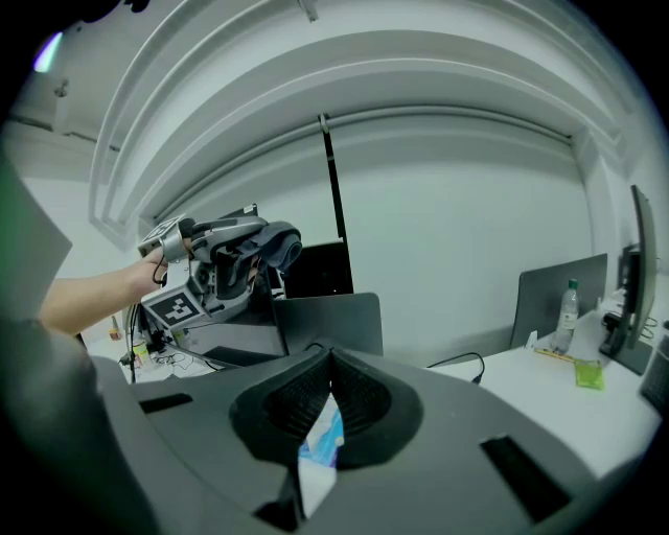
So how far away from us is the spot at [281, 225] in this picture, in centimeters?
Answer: I'd estimate 21.0 centimeters.
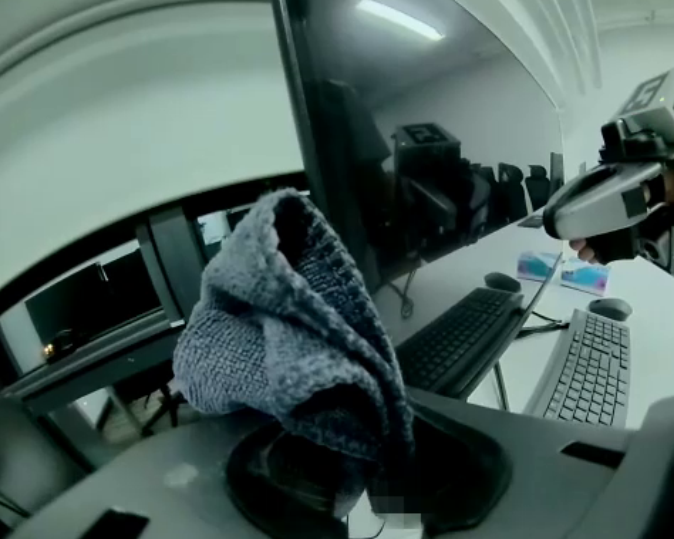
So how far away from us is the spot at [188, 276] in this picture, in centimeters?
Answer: I'd estimate 44.1 centimeters.
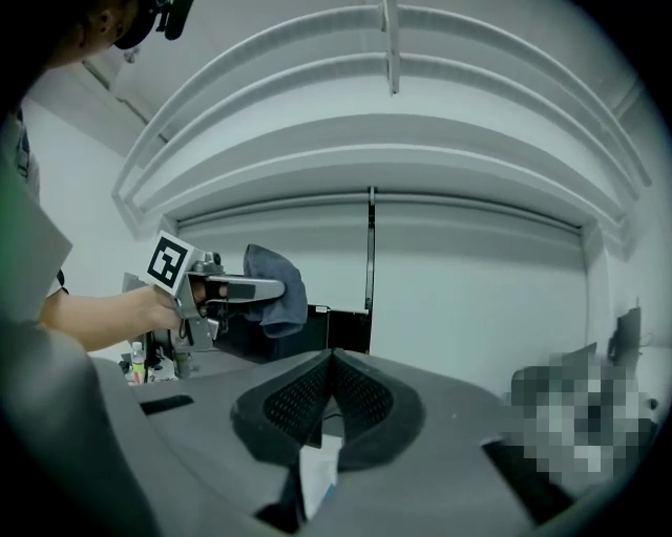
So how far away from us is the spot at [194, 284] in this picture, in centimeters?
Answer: I'd estimate 15.8 centimeters.
